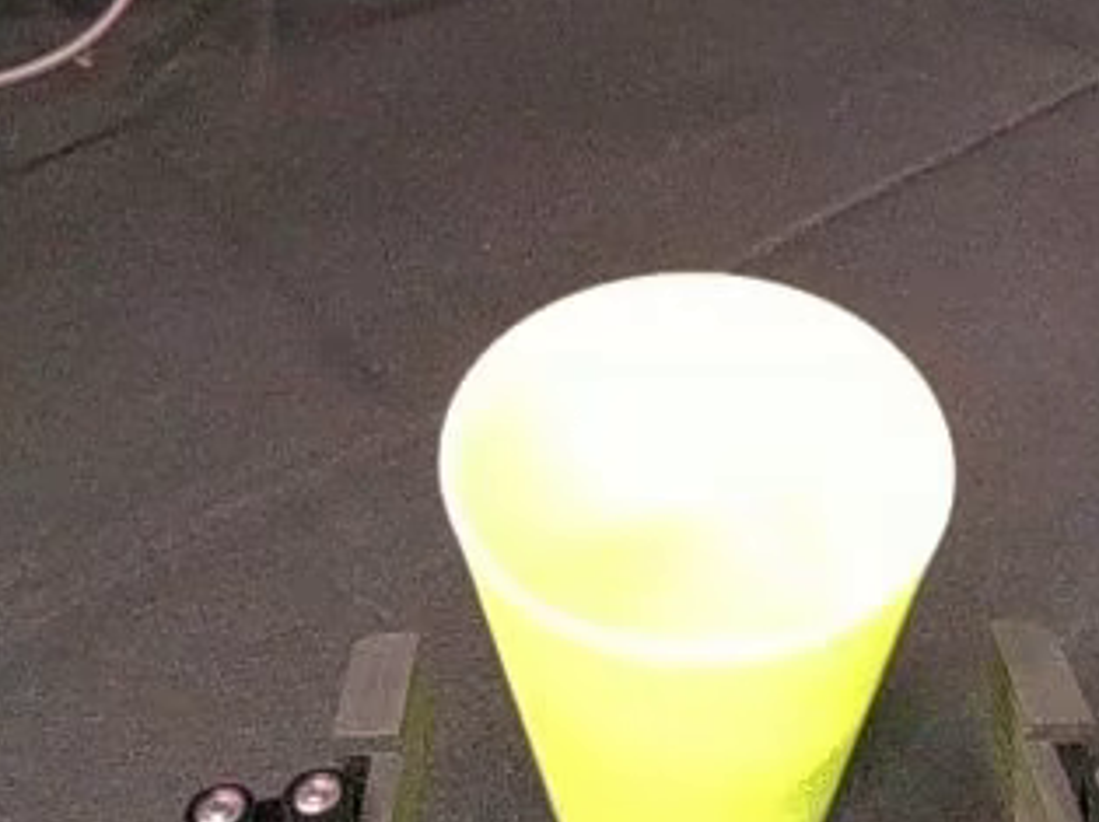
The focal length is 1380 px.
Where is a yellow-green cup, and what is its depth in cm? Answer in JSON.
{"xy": [691, 466], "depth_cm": 19.8}
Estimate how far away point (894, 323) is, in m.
0.309
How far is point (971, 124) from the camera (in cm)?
36.8
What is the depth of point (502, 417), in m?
0.182
